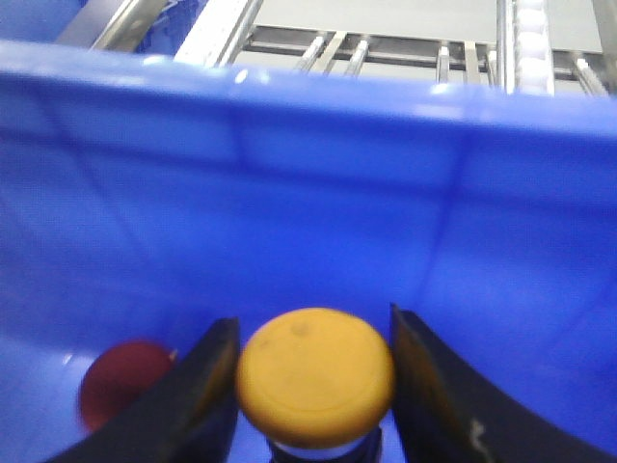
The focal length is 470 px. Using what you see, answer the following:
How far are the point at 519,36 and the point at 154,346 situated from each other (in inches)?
17.07

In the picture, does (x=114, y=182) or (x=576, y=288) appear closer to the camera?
(x=576, y=288)

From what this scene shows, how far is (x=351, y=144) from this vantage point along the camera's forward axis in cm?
13.0

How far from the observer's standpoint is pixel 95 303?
10.35 inches

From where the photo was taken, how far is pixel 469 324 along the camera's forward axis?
0.630 feet

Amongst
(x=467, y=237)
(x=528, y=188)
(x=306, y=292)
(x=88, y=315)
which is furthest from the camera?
(x=88, y=315)

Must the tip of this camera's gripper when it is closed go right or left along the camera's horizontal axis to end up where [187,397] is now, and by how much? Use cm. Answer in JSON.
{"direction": "left", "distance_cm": 2.1}

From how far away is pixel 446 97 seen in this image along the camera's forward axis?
0.413ft

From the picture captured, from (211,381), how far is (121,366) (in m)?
0.110

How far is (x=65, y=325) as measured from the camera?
0.258 meters

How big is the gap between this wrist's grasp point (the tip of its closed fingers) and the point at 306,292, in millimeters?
86

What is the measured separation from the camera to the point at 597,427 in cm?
21.3

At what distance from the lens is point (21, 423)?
9.07 inches

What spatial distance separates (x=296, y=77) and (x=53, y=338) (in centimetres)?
20.6

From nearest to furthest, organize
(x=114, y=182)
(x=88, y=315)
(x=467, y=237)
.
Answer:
(x=467, y=237) → (x=114, y=182) → (x=88, y=315)

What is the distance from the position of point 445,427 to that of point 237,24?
1.571 feet

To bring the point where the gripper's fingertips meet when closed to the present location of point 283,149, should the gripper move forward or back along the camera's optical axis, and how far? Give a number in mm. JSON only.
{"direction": "forward", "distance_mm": 20}

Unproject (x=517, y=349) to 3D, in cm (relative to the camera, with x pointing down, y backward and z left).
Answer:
(5.4, -20.1, -8.7)

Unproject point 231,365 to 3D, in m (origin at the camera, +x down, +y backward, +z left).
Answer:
(0.028, -0.093, 0.016)

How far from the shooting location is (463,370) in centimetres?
8.0

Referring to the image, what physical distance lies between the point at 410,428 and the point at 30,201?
19.7 cm

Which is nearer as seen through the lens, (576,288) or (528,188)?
(528,188)

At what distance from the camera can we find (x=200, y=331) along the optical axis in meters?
0.251

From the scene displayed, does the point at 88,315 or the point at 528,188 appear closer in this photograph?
the point at 528,188

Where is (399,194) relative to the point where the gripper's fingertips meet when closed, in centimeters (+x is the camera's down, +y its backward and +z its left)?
(-4.0, -2.2, -2.5)

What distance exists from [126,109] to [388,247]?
9.5 cm

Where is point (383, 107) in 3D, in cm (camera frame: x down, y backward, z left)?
(-3.0, -12.4, -1.9)
